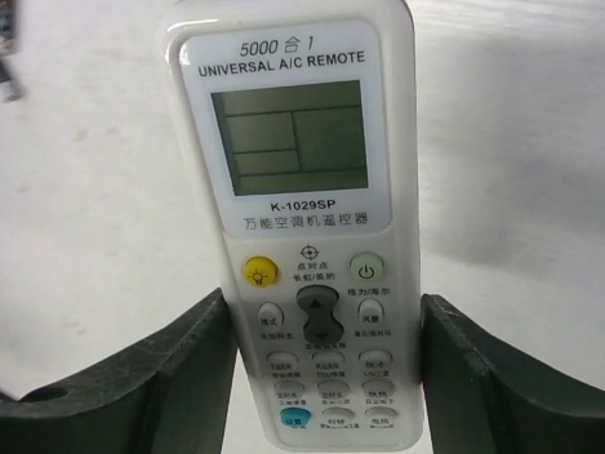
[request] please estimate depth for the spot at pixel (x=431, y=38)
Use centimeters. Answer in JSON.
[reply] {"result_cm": 19.3}
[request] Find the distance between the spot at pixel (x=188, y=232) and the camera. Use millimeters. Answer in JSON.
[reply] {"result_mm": 290}
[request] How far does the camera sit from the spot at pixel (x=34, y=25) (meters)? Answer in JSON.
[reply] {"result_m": 0.294}
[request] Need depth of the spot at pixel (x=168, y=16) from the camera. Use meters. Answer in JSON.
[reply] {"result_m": 0.095}
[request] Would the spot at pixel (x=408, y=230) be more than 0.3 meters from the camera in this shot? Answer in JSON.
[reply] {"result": false}
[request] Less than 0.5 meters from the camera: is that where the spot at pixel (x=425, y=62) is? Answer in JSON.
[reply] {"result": true}
